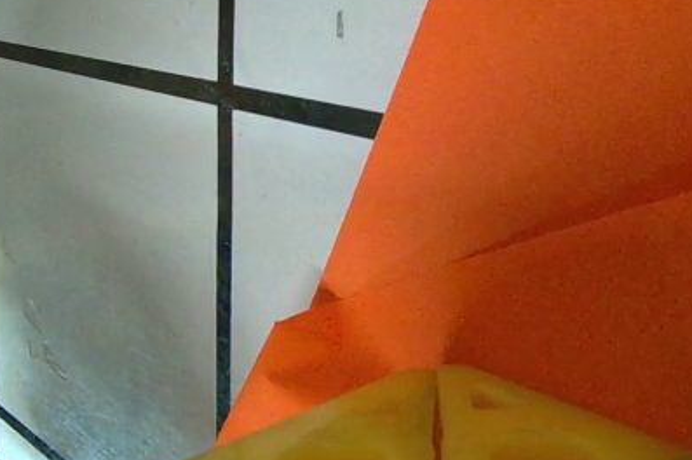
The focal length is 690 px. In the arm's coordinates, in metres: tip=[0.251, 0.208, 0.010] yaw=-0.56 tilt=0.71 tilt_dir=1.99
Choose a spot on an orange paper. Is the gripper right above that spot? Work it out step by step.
Orange paper: at (670, 197)
Where the gripper would land: (438, 402)
Offset right in the image ≈ 0.031 m
Offset up in the image ≈ 0.031 m
Image right, in the arm's axes = (cos(yaw), sin(yaw)) = (cos(-0.56), sin(-0.56)) = (0.847, -0.531)
Image up, in the arm's axes = (-sin(yaw), cos(yaw)) = (0.531, 0.847)
Move = offset right × image right + offset up × image up = 0.031 × (0.847, -0.531) + 0.031 × (0.531, 0.847) = (0.043, 0.010) m
Target = tip + move = (0.251, 0.208) + (0.043, 0.010) = (0.294, 0.218) m
Length of the move = √(0.043² + 0.010²) = 0.044 m
Lined up (within 0.02 m)? 0.044 ≥ 0.02, so no
